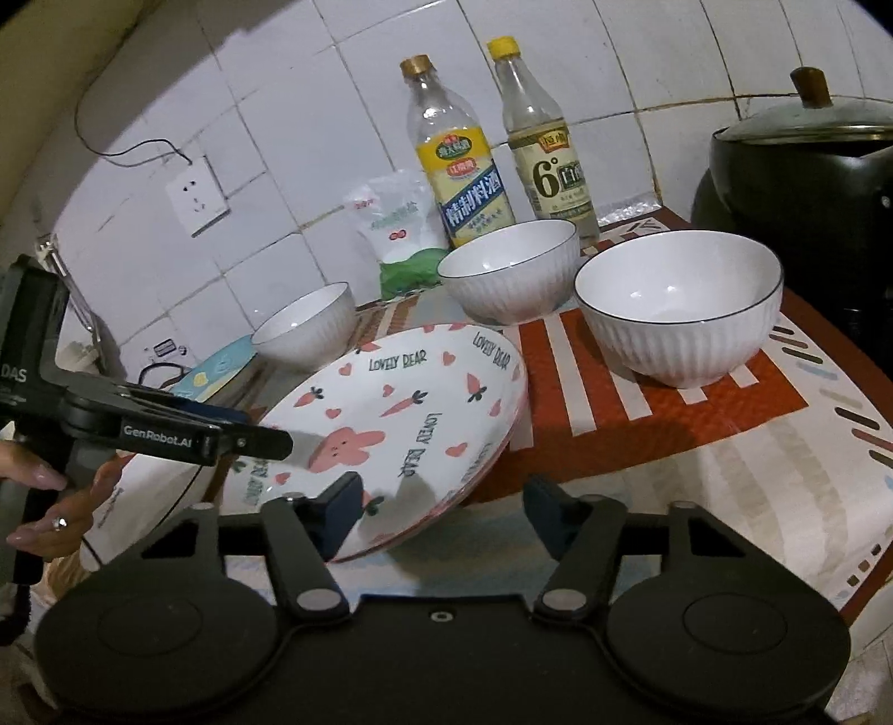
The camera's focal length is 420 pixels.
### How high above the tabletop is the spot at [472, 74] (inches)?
approximately 8.7 in

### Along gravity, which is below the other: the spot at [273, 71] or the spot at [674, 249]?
the spot at [674, 249]

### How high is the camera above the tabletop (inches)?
approximately 5.9 in

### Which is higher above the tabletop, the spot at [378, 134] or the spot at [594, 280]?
the spot at [378, 134]

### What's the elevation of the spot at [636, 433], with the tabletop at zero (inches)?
approximately 0.0 in

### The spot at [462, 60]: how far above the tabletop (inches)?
approximately 9.5 in

